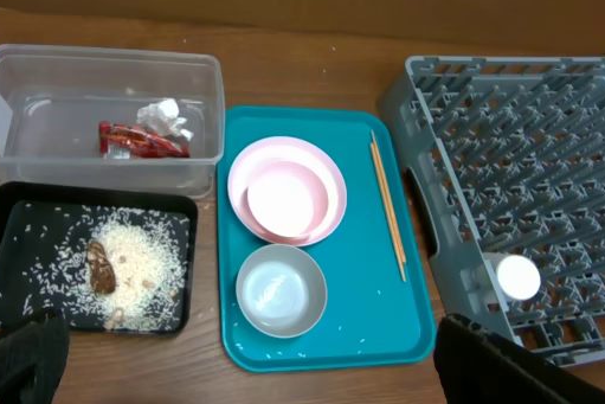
How far forward is the brown scrap at (103,275), measured from the fingertips along where the gripper points? In cm, please. Digits only. 32.0
How far left/right must the TCP travel to sit in line with the brown scrap at (103,275)? In cm, please. Digits only. Use signs: + is left. 19.1
